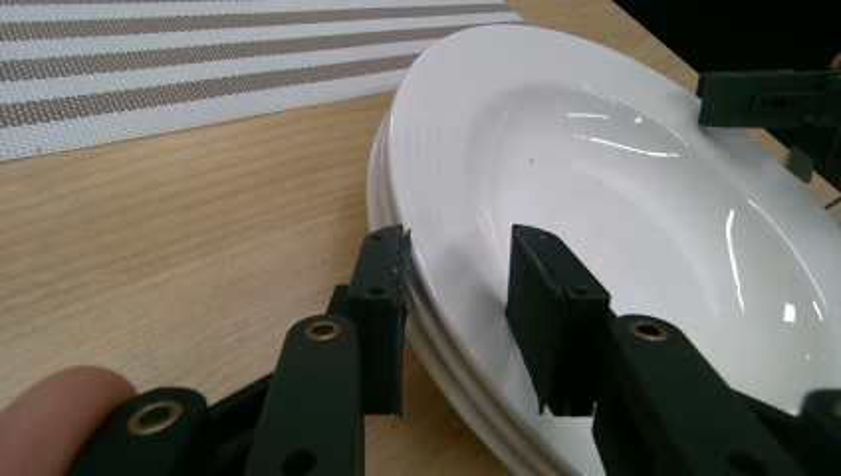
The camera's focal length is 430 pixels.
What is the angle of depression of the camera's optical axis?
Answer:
50 deg
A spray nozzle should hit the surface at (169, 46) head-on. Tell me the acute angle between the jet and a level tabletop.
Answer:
90 deg
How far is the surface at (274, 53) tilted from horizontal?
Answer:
0 deg
